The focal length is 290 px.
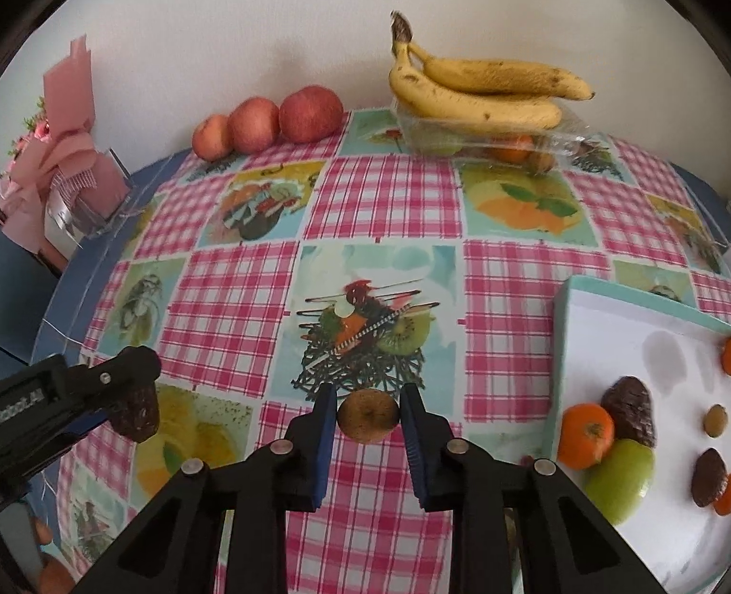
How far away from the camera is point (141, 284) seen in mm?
249

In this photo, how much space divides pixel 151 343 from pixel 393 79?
12.24 inches

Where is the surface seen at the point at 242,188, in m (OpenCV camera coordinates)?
(-0.132, -0.119, 0.282)

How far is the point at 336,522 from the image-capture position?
0.412 ft

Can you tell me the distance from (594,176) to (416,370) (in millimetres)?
287

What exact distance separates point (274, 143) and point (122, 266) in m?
0.255

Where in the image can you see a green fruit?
(621, 480)

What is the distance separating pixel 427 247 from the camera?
7.90 inches

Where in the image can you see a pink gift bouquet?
[65,179]

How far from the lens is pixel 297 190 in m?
0.259

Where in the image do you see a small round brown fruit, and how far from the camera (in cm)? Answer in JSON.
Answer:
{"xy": [367, 415], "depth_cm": 11.1}

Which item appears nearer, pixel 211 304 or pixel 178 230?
pixel 211 304

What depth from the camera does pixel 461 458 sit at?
69 mm

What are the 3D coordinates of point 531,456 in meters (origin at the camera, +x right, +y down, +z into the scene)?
(0.093, 0.086, 0.125)

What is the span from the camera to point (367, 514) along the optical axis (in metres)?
0.126

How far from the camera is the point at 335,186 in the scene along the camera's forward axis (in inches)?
9.91

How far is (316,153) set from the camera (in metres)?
0.300

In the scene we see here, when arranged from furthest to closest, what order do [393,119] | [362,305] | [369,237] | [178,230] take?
[393,119], [178,230], [369,237], [362,305]

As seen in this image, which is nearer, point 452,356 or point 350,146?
point 452,356

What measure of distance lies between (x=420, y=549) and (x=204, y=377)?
18.1 cm
